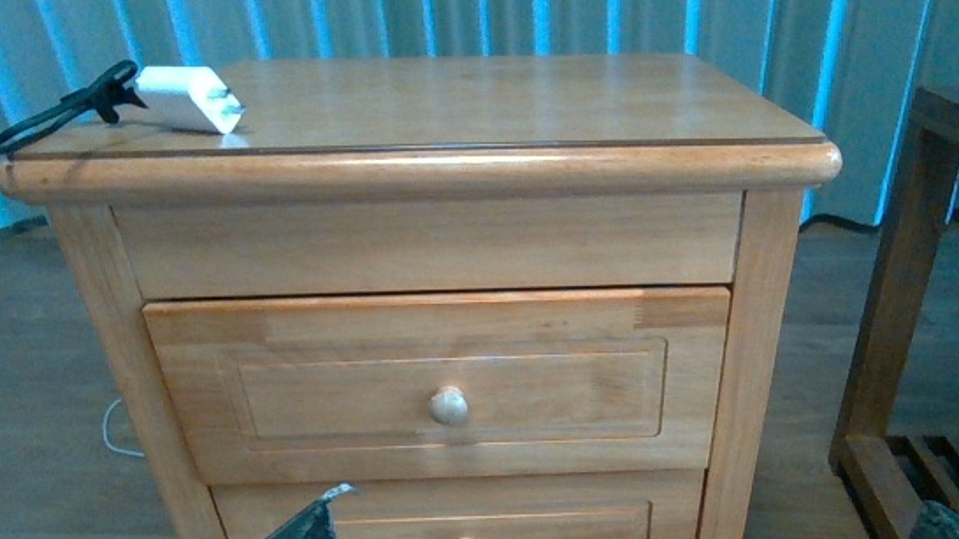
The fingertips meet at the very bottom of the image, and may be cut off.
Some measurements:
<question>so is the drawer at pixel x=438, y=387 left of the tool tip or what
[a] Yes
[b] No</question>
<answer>a</answer>
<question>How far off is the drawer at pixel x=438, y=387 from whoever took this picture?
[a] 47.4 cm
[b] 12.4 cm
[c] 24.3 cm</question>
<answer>a</answer>
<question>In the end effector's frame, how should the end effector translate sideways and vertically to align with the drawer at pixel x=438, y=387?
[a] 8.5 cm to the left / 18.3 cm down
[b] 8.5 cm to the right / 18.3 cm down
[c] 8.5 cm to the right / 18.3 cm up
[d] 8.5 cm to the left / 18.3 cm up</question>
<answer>a</answer>
